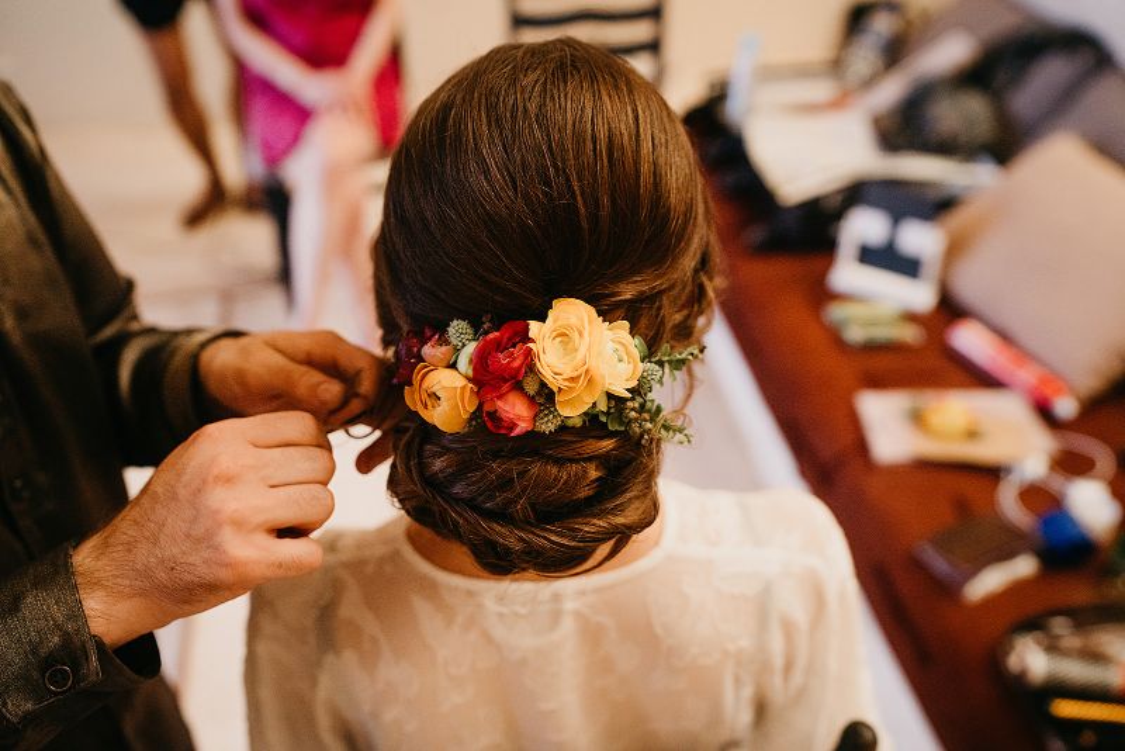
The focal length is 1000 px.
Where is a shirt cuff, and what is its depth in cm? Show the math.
Pixel: (189, 380)
Edge pixels: (175, 433), (203, 329)
Size in pixels = √((203 - 175)² + (433 - 329)²) = 108 px
Actual size ≈ 5.7 cm
Depth = focal length × actual size / size in pixels = 1000 × 5.7 / 108 = 52.8 cm
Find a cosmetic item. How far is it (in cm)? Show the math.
Pixel: (1011, 367)
Edge pixels: (949, 325), (1077, 412)
Size in pixels = √((1077 - 949)² + (412 - 325)²) = 155 px
Actual size ≈ 14.3 cm
Depth = focal length × actual size / size in pixels = 1000 × 14.3 / 155 = 92.3 cm
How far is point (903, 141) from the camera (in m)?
1.225
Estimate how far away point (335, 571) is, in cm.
44.7
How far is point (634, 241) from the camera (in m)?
0.394
